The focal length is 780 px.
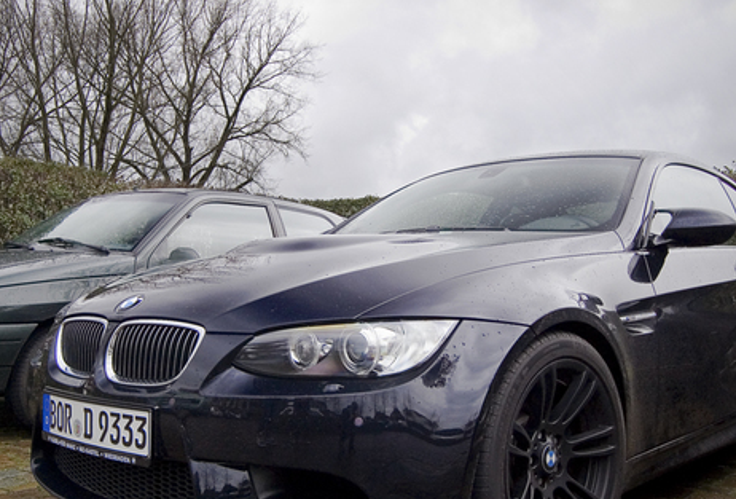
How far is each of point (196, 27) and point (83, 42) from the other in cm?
490

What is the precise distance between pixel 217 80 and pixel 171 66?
2.56 metres

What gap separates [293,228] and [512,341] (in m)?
3.90

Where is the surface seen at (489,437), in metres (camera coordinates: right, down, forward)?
(0.33, 0.51, 2.13)

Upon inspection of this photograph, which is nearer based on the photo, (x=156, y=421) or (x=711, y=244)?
(x=156, y=421)

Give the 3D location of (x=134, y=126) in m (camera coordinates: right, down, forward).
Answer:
(-7.21, -3.79, 23.81)

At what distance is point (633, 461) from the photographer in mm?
2716

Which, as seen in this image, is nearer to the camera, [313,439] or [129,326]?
[313,439]

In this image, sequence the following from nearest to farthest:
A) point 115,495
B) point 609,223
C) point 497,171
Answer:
point 115,495, point 609,223, point 497,171

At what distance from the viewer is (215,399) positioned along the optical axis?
6.89ft

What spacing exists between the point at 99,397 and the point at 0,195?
5402mm

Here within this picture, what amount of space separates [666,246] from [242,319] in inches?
69.6

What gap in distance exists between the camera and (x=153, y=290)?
8.48 ft

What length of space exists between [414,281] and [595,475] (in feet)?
3.00

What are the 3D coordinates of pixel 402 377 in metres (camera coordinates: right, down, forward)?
(0.09, 0.34, 2.06)

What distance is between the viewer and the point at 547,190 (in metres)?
3.35

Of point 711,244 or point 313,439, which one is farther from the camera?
point 711,244

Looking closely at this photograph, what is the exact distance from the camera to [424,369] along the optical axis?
6.83ft

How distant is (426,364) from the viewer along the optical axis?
2088 mm

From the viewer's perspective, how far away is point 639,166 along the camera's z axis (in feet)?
11.1

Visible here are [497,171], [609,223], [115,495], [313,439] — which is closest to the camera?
[313,439]

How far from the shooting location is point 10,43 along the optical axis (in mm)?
20407

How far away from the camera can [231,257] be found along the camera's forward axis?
301 cm
